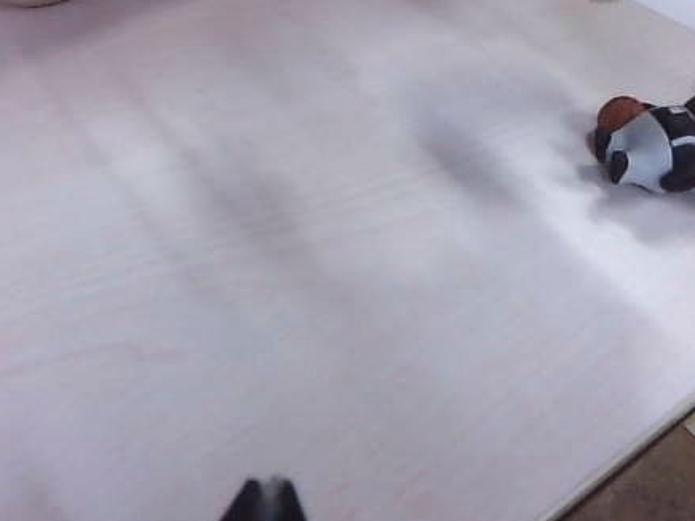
The distance from the camera to the point at (647,512) is 0.936 m.
Between the point at (676,504) and the point at (122,174), the object deeper in the scene is the point at (676,504).
Between the point at (250,408) and the point at (512,151), the one more in the foreground is the point at (250,408).
